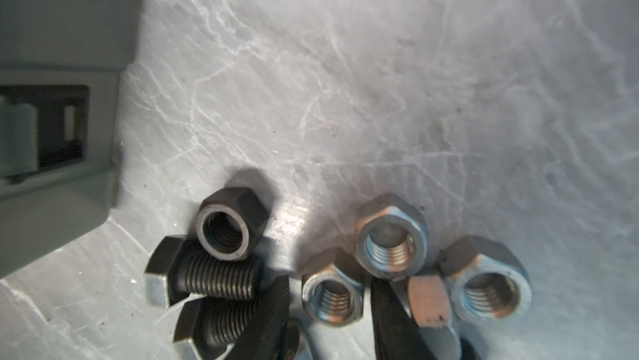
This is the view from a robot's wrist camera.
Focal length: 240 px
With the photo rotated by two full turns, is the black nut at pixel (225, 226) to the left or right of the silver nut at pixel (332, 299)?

Left.

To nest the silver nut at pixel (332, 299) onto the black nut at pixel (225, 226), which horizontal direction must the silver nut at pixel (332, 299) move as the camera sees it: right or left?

Left.

